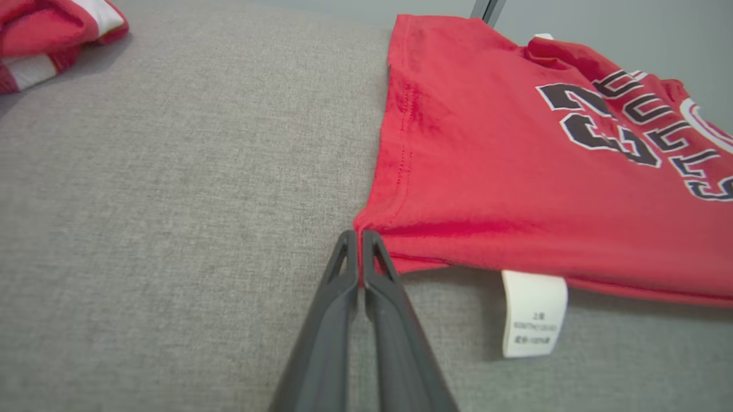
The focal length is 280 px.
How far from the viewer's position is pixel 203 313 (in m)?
0.10

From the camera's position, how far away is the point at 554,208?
0.14m

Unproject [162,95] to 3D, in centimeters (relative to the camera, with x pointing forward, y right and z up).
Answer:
(16.4, -12.0, 6.1)

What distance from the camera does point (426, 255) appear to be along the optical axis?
0.385 feet

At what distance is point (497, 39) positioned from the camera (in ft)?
0.90

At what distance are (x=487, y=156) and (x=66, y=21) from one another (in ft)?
0.86

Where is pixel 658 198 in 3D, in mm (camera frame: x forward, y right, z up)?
(165, 181, 0)

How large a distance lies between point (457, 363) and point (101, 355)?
12.3 cm

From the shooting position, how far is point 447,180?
0.15 metres

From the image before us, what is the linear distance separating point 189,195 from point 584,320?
0.19 meters

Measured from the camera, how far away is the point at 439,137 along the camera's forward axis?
0.548ft

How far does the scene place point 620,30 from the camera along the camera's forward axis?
0.60 m

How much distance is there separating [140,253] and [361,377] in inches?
3.79

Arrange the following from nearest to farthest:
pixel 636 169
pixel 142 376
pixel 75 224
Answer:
pixel 142 376, pixel 75 224, pixel 636 169

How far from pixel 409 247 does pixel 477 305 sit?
0.127 ft

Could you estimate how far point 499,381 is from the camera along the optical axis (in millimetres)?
105

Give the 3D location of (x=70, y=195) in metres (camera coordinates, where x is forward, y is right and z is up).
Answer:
(0.117, -0.128, 0.001)

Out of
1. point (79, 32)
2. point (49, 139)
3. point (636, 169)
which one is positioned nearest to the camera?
point (49, 139)

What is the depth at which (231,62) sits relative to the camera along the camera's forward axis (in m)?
0.20

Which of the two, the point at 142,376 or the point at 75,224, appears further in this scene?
the point at 75,224

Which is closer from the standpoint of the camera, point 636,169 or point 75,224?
point 75,224

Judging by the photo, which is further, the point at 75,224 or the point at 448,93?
the point at 448,93

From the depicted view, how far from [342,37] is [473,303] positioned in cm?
24.9
